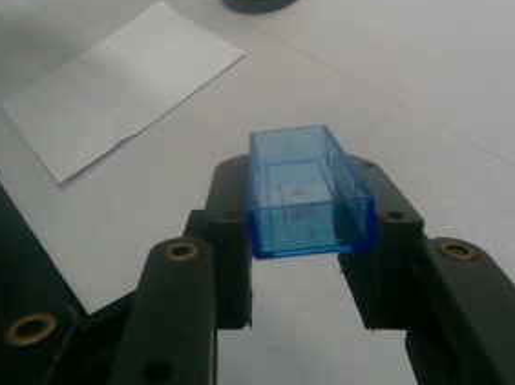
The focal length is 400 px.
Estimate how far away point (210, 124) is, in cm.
24.5
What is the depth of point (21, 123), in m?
0.27
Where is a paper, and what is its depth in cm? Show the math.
Pixel: (105, 97)
Opposite edges: (31, 143), (204, 31)
Apparent span = √((204 − 31)² + (143 − 31)²) = 206 px
Physical span ≈ 14.4 cm
Distance from the camera = focal length × physical span ÷ apparent span = 400 × 14.4 ÷ 206 = 28.0 cm
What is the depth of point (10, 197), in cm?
23.3
